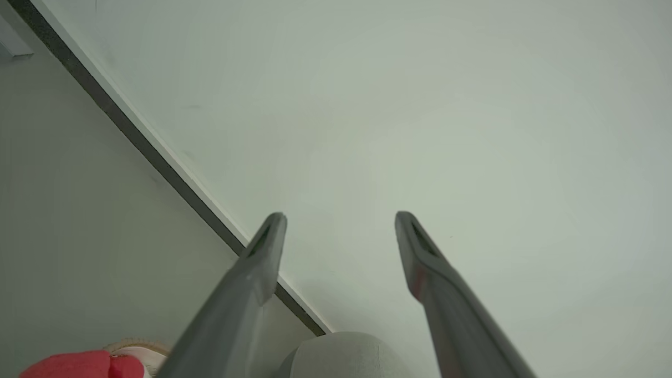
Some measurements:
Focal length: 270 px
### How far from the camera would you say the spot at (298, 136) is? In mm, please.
about 630 mm

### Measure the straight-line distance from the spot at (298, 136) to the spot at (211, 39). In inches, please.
about 10.1 in

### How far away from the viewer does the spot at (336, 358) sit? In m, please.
about 0.613 m

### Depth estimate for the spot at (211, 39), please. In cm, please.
about 53.8 cm

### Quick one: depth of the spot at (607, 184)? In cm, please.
about 66.4 cm

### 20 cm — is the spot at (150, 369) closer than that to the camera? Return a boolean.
false

